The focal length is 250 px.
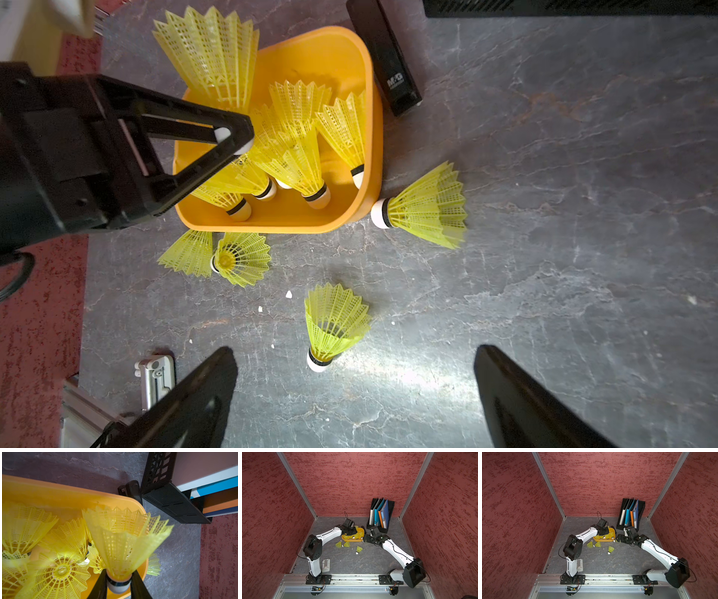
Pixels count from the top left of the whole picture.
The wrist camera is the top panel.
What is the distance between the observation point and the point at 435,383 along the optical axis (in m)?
0.226

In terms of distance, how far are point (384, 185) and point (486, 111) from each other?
0.107 m

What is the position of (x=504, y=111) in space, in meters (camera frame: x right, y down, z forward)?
(0.127, -0.085, 0.213)

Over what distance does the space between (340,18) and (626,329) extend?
14.53 inches

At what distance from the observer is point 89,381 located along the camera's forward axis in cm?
48.0

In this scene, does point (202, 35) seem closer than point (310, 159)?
Yes

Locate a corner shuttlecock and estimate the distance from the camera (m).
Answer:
(423, 205), 0.187 m

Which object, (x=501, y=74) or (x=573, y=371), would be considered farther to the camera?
(x=501, y=74)

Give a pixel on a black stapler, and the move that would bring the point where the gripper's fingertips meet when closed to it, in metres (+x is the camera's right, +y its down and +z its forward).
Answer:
[388,65], offset (0.029, -0.175, 0.123)

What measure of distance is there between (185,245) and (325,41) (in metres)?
0.274

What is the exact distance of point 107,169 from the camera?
0.367ft

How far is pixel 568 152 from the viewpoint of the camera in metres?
0.194

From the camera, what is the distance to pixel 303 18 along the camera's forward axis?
307 millimetres

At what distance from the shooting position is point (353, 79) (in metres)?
0.259

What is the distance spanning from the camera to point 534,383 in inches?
2.84

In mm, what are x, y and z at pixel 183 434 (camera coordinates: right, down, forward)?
(-46, 54, 67)

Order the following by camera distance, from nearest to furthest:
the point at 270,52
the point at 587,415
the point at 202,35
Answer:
1. the point at 202,35
2. the point at 587,415
3. the point at 270,52

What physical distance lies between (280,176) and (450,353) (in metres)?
0.210

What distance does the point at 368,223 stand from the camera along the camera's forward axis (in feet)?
0.852
